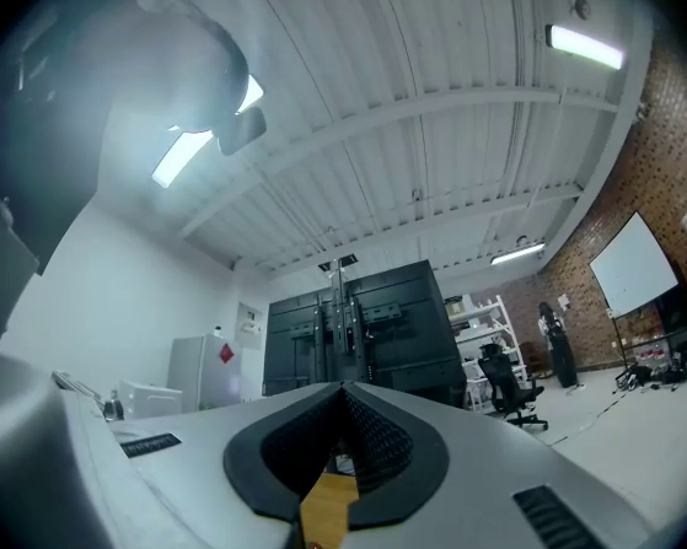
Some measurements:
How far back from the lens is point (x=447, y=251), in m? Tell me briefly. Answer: 3.65m, roughly.
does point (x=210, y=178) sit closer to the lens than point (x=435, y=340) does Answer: nope
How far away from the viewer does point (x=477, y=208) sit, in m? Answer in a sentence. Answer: The depth is 2.57m.
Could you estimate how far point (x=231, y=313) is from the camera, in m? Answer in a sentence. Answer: It's roughly 2.52m from the lens.
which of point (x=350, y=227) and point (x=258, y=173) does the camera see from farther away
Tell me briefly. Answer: point (x=350, y=227)
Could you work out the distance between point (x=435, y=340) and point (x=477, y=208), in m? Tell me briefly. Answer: Somewhere around 2.73m.
